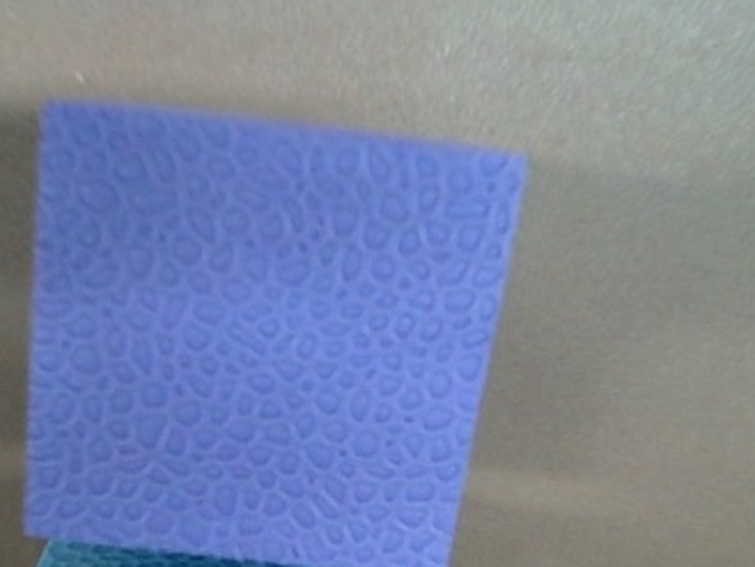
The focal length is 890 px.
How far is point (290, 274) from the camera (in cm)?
11.1
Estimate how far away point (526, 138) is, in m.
0.163
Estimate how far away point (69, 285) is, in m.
0.111
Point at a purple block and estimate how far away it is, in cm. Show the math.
Position in the image: (265, 297)
Edge pixels: (35, 316), (485, 366)
Size in the image = sqrt((485 - 35)^2 + (366 - 316)^2) = 453 px
Actual size ≈ 5.7 cm
Distance from the camera = focal length * actual size / size in the image = 890 * 5.7 / 453 = 11.2 cm
